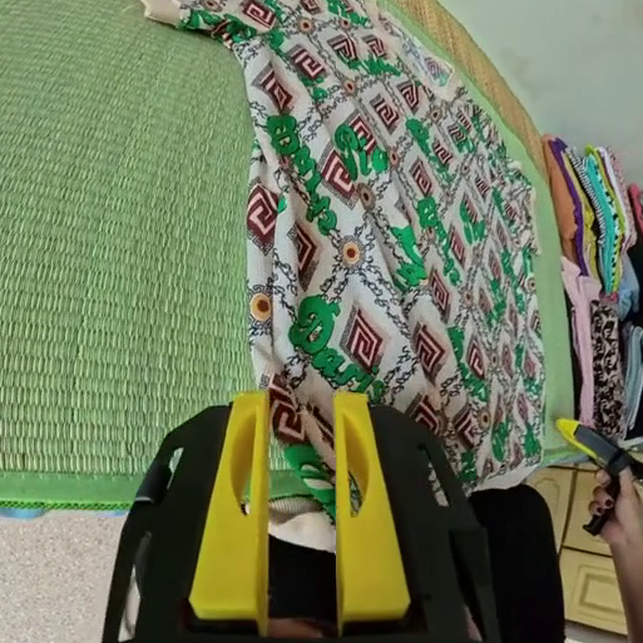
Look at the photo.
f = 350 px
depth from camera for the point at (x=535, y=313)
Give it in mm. approx. 481 mm
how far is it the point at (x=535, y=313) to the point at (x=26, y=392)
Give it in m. approx. 0.576 m
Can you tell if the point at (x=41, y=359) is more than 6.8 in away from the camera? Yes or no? no
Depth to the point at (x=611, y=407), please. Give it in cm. approx. 61.4 cm
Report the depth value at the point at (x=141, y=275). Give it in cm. approx. 15.5 cm
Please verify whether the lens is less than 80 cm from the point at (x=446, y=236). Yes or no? yes
